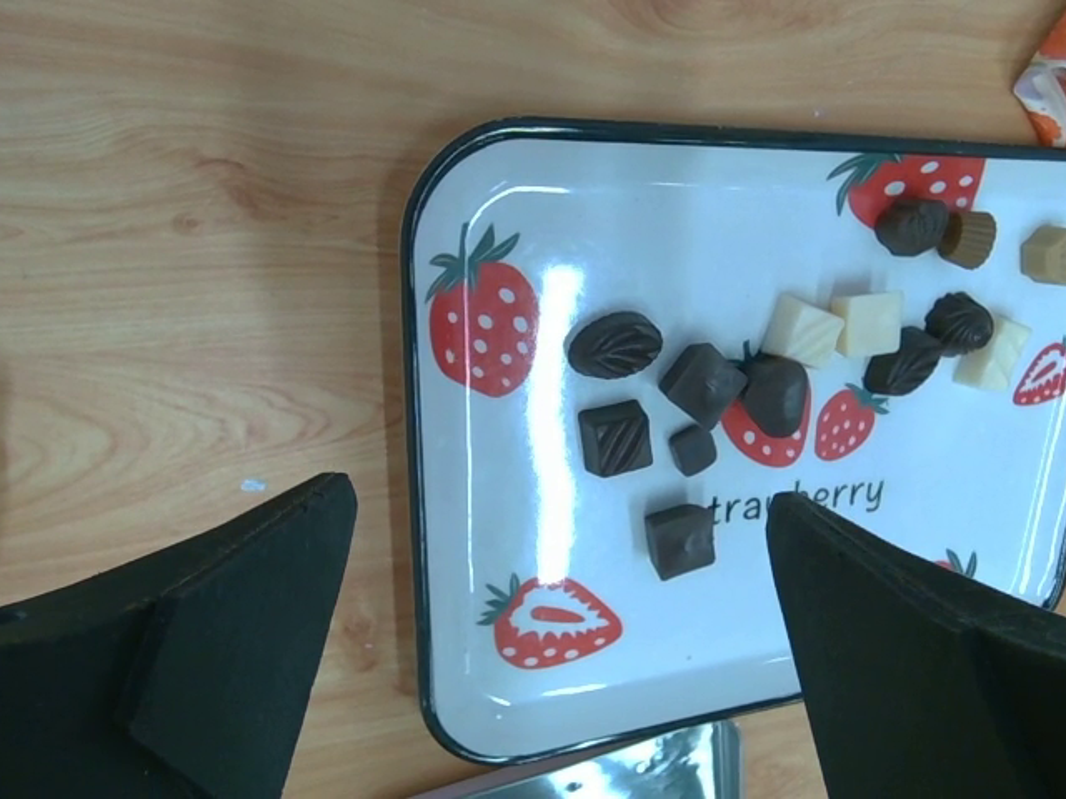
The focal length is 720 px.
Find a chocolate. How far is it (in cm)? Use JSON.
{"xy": [613, 348], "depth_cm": 27.5}
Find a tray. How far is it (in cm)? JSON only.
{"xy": [663, 220], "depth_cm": 27.8}
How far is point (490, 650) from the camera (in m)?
0.310
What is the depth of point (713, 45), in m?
0.270
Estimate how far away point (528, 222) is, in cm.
26.3
